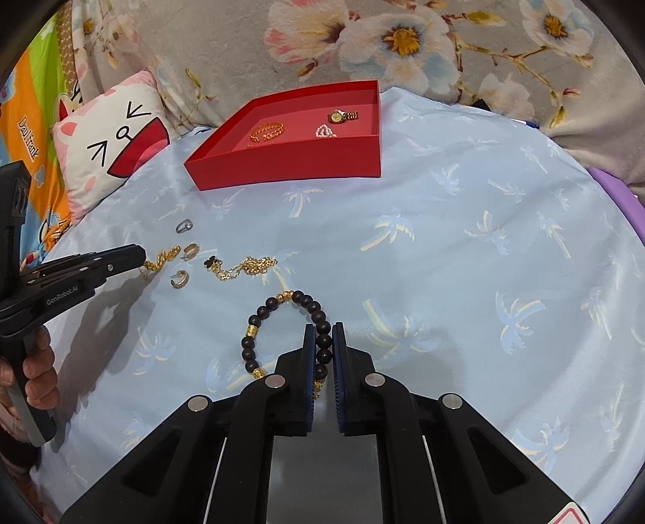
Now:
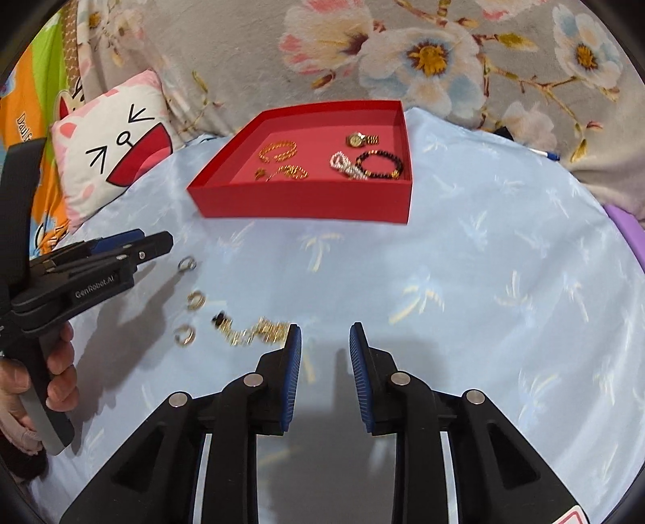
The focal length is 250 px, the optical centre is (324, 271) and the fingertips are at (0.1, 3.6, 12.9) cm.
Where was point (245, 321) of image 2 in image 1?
[233, 261]
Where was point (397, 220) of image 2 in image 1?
[371, 174]
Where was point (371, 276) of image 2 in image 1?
[346, 216]
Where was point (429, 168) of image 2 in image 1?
[404, 134]
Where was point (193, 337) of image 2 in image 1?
[187, 280]
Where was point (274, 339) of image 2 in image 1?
[257, 272]
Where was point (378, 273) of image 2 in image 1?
[352, 214]
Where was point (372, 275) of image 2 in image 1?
[347, 216]
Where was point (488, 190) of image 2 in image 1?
[461, 148]
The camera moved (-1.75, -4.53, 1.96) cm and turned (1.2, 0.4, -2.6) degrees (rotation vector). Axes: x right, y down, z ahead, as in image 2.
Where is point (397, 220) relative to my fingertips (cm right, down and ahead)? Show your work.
Same point in image 1: (371, 174)
Lens distortion: too large to triangulate
Depth: about 22.5 cm
Right of the camera: about 6.9 cm
Down from the camera: about -4.7 cm
Offset = (right, down, depth) - fingertips = (6.9, -4.7, 22.5) - (0.1, 3.6, 12.9) = (6.8, -8.3, 9.6) cm
If I closed now, would that point be between the fingertips? no
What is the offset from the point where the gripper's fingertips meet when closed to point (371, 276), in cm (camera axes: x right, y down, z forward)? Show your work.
Same point in image 1: (346, 216)
Lens distortion: small
Without the rotation = (346, 216) rotated by (-1.2, -0.4, 2.6) degrees = (346, 223)
Disparity in y = 223 - 276 = -53 px
Pixels from centre = 223 - 271 = -48 px
Depth = (focal length * move down - pixels from centre * move ahead) / disparity = (250 * (-4.53) - (-48) * 1.96) / (-53) = (-1132.5 - (-94.08)) / (-53) = -1038.42 / (-53) = 19.6 cm
Right of the camera = (x - centre x) * depth / focal length = (371 - 324) * 19.6 / 250 = 3.7 cm
Down from the camera = (y - centre y) * depth / focal length = (276 - 271) * 19.6 / 250 = 0.4 cm
Offset = (right, down, depth) - fingertips = (3.7, 0.4, 19.6) - (0.1, 3.6, 12.9) = (3.6, -3.2, 6.7) cm
If I closed now, would that point be between the fingertips? no
